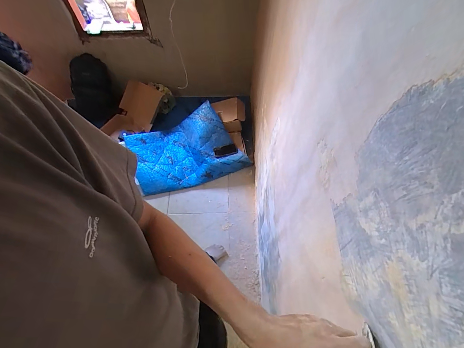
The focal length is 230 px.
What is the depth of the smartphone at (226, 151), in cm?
165.2
